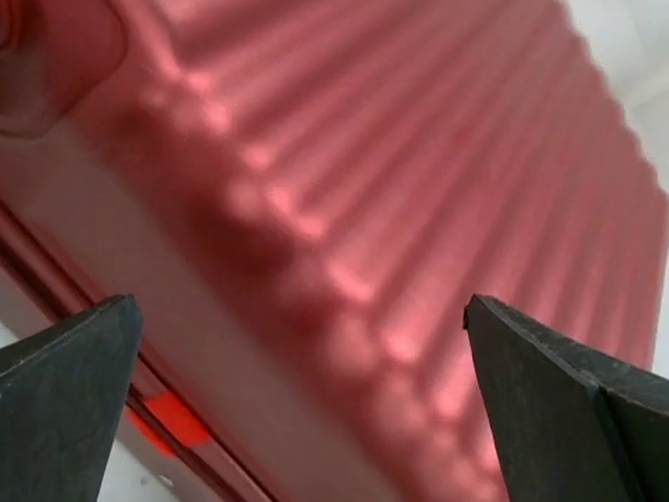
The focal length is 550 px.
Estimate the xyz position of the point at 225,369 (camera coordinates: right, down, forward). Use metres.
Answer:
(-0.042, 0.045, 0.211)

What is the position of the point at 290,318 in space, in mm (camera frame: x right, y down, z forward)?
(-15, 22, 184)

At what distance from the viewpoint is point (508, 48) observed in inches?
12.97

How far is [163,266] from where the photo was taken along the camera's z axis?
18.9cm

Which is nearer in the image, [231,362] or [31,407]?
[31,407]

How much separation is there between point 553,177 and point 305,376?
0.22m

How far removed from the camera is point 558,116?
359 mm

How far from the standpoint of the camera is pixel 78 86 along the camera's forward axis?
0.527ft

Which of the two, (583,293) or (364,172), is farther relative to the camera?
(583,293)

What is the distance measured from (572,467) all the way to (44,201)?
0.19m

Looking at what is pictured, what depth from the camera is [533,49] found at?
0.35 m

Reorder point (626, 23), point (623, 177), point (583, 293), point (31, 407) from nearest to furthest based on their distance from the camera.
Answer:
point (31, 407) < point (583, 293) < point (623, 177) < point (626, 23)

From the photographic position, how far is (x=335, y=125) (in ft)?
0.68

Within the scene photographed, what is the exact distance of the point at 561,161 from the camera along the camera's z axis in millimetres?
348

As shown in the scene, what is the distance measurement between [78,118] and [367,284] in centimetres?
10.9

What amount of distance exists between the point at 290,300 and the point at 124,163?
0.222 ft

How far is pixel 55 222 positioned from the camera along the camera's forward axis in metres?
0.21

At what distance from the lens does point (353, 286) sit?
0.624 feet

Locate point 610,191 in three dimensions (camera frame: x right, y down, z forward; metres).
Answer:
(0.195, -0.042, 0.390)

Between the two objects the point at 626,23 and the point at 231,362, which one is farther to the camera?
the point at 626,23

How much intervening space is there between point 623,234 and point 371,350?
275 mm

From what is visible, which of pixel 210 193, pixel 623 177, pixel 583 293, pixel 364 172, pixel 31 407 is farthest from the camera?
pixel 623 177

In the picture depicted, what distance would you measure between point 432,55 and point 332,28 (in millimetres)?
71
